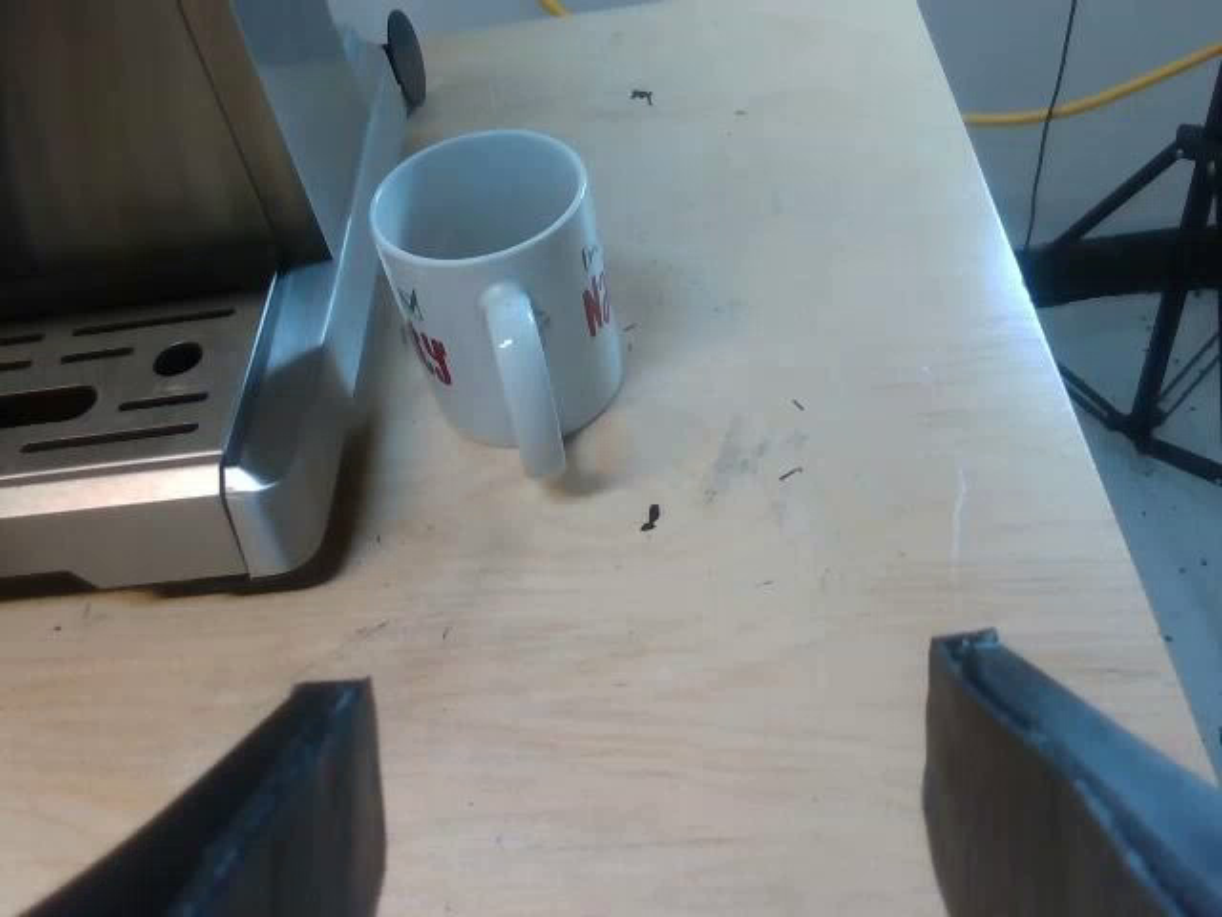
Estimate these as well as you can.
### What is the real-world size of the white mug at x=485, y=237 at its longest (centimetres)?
13.7 centimetres

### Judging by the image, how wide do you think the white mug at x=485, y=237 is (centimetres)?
7.4 centimetres

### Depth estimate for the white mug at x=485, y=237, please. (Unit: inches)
18.6 inches

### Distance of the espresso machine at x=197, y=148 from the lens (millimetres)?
444 millimetres

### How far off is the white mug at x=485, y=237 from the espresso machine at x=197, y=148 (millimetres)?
112 millimetres

